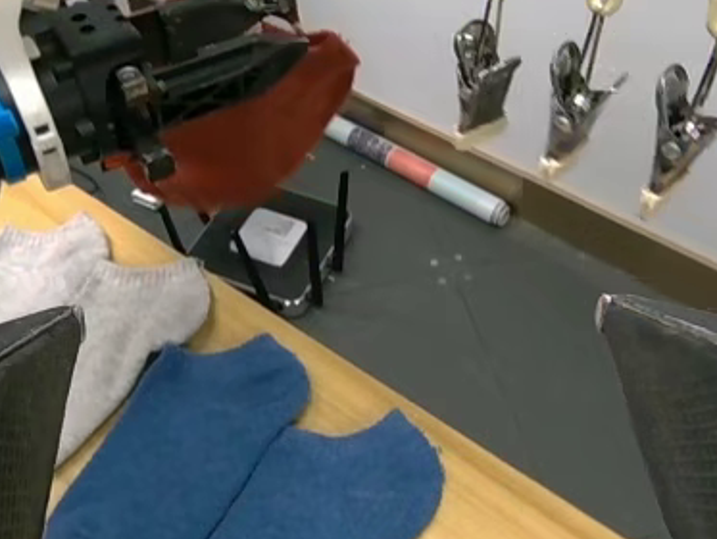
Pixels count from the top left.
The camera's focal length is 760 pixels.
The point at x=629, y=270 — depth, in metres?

Roughly 1.378 m.

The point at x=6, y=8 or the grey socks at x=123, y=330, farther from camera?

The grey socks at x=123, y=330.

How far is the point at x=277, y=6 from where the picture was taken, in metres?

Roughly 0.325 m.

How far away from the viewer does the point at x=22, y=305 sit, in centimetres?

Roughly 44.4 cm.

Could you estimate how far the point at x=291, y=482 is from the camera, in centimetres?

Roughly 37.6 cm.

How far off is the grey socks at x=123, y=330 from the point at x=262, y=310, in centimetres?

Roughly 8.2 cm.

